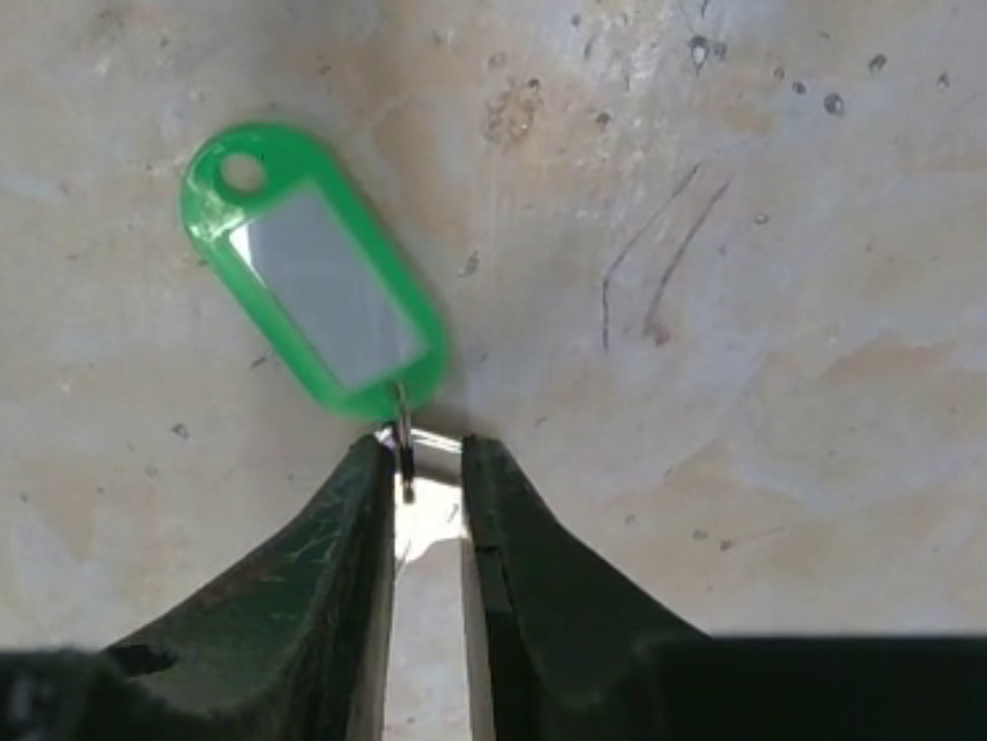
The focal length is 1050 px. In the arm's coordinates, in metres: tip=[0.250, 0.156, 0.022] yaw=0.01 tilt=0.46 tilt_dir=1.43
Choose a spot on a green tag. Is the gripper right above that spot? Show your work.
Green tag: at (273, 211)
Where the gripper would land: (428, 414)
Gap right in the picture ≈ -0.021 m
Gap up in the picture ≈ 0.033 m
Picture right, in the arm's axes = (cos(yaw), sin(yaw)) = (cos(0.01), sin(0.01)) = (1.000, 0.010)
Picture up, in the arm's axes = (-sin(yaw), cos(yaw)) = (-0.010, 1.000)
Move = gap right × picture right + gap up × picture up = -0.021 × (1.000, 0.010) + 0.033 × (-0.010, 1.000) = (-0.021, 0.033) m
Target = tip + move = (0.250, 0.156) + (-0.021, 0.033) = (0.229, 0.189) m
Length of the move = √((-0.021)² + 0.033²) = 0.039 m
Lined up (within 0.02 m)? 0.039 ≥ 0.02, so no
